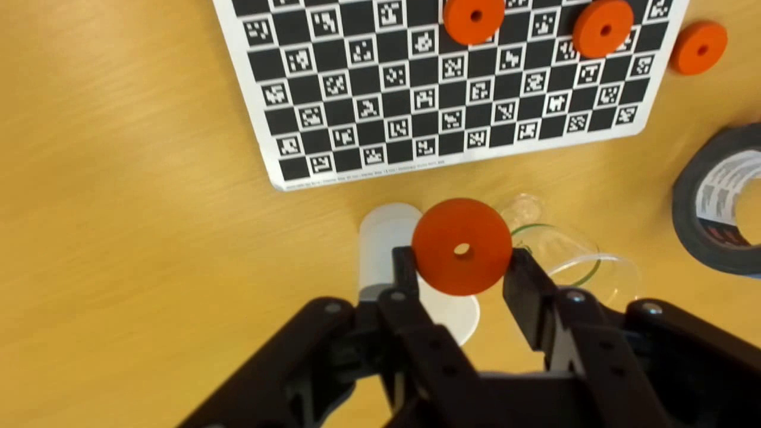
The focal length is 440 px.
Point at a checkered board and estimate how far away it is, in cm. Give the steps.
Pixel: (379, 100)
Edge pixels: (243, 95), (655, 95)
Apparent size = 655 - 243 = 412 px
Real size ≈ 30.2 cm
Distance from the camera = focal length * real size / apparent size = 440 * 30.2 / 412 = 32.3 cm
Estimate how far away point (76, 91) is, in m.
0.28
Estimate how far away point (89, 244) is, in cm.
35.0
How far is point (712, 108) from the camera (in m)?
0.36
